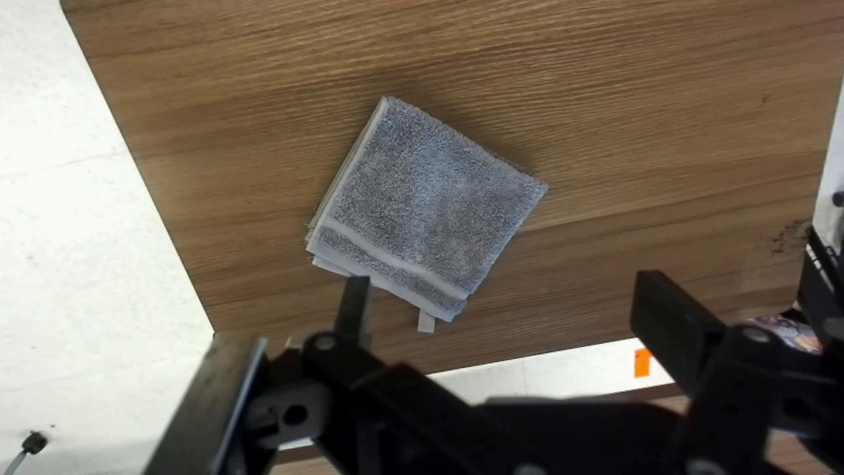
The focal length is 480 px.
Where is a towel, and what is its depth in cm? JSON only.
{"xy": [426, 205], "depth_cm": 42.0}
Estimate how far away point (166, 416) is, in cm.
156.9
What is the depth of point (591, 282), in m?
0.493
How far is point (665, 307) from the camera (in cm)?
14.0
